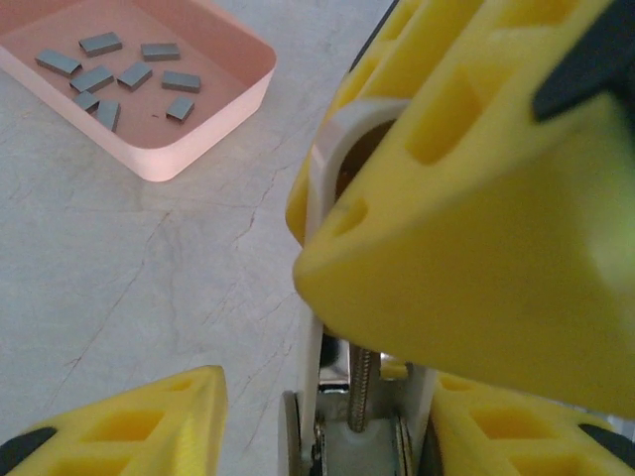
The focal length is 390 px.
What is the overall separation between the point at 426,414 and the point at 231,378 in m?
0.17

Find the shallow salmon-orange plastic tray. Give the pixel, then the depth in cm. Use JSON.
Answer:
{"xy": [260, 94], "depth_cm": 28.2}

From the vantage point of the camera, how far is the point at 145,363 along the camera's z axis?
8.18 inches

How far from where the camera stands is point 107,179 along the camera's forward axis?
249 mm

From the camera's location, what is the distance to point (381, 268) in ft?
0.12

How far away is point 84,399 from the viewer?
194mm

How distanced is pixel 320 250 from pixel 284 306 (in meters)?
0.20

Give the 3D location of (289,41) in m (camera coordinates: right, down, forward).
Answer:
(-0.021, -0.180, 0.352)

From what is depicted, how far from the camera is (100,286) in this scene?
219 mm

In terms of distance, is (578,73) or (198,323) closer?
(578,73)

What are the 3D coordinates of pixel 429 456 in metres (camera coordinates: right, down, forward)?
(0.023, 0.042, 0.075)

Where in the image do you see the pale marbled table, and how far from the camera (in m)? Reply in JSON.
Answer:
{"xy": [119, 297], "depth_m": 0.219}

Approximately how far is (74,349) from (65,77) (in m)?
0.19

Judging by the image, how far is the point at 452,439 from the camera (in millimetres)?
64

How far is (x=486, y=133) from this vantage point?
0.096ft

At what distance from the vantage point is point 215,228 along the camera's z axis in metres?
0.25

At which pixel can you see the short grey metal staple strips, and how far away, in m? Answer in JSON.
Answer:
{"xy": [138, 74], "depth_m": 0.283}

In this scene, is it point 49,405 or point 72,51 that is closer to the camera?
point 49,405

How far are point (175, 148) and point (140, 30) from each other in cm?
15.2

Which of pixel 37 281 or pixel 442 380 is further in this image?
pixel 37 281
